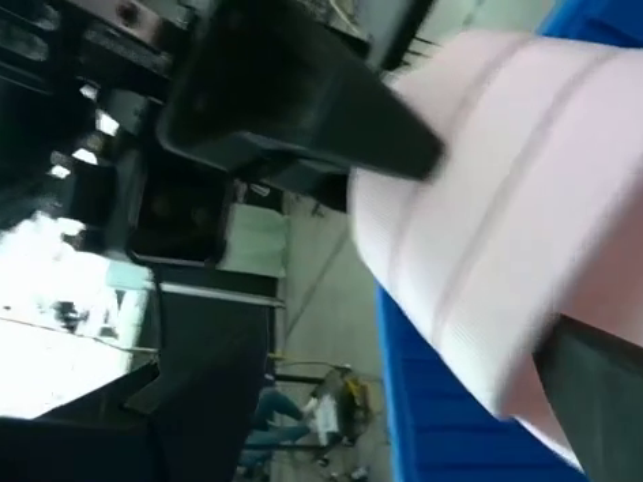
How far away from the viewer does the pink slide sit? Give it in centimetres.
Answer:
8.0cm
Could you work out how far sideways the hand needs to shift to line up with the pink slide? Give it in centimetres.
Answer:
right by 3.4cm
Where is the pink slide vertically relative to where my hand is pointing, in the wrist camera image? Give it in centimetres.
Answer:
up by 3.4cm
